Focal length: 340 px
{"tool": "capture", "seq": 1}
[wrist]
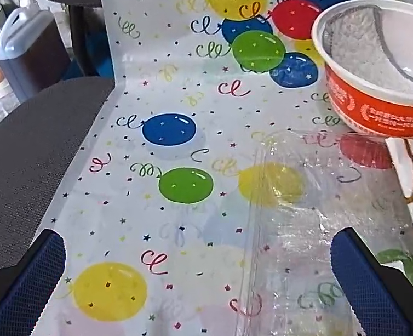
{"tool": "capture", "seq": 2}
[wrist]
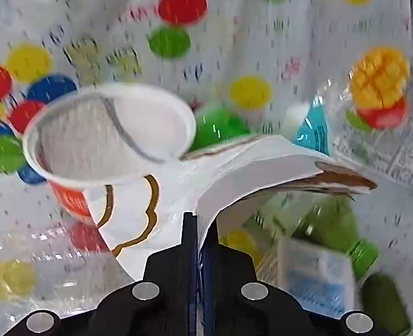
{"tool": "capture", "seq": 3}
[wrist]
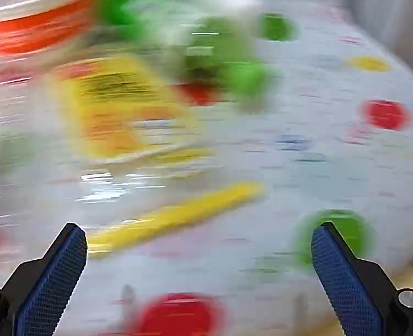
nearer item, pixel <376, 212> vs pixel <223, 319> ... pixel <223, 319>
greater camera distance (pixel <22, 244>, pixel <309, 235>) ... pixel <309, 235>
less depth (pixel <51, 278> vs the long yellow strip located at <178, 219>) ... pixel <51, 278>
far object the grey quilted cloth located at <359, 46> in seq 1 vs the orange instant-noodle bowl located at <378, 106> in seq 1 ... grey quilted cloth
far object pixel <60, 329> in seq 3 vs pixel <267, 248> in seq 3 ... pixel <267, 248> in seq 3
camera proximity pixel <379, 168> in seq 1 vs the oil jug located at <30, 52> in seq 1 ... pixel <379, 168> in seq 1
